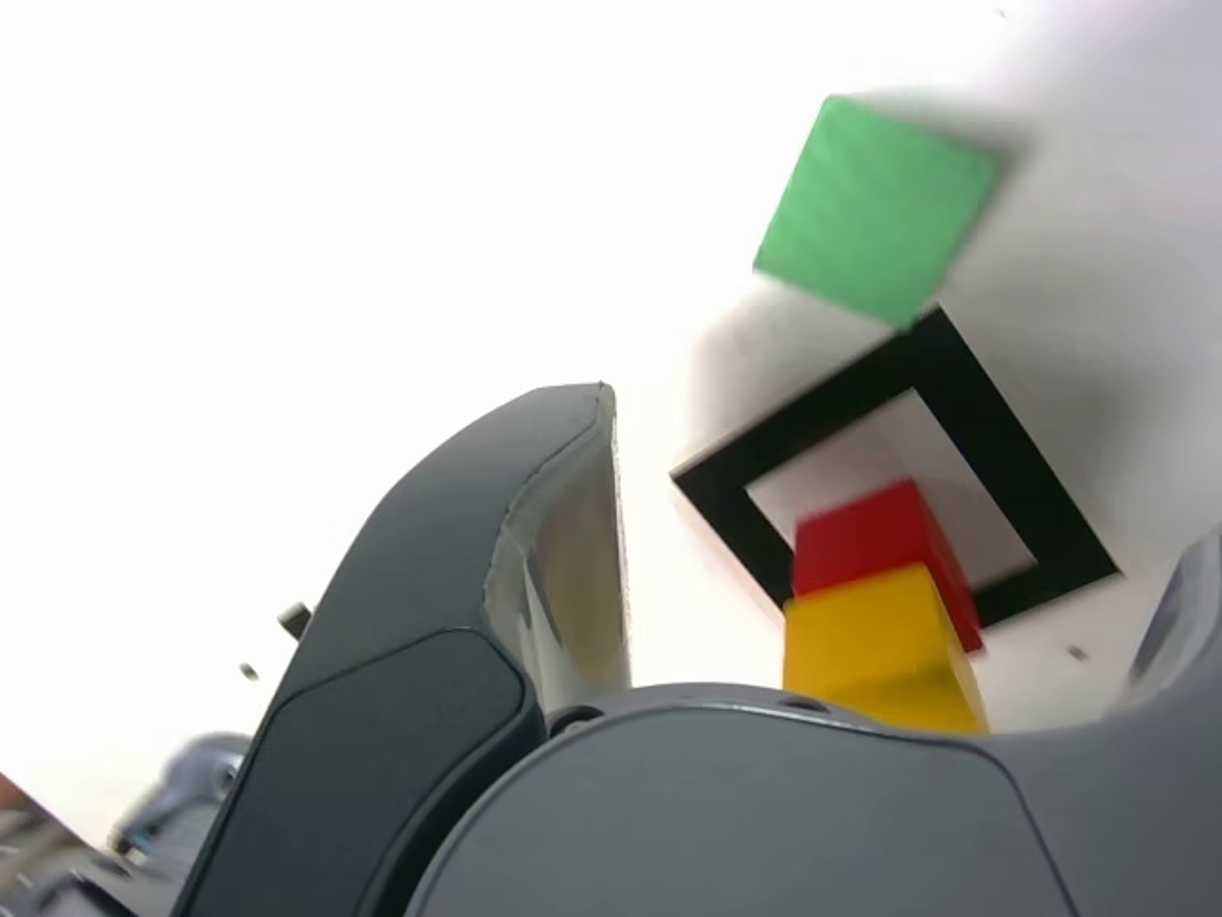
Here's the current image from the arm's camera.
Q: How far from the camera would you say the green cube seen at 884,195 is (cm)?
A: 17
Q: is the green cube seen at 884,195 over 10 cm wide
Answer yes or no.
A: no
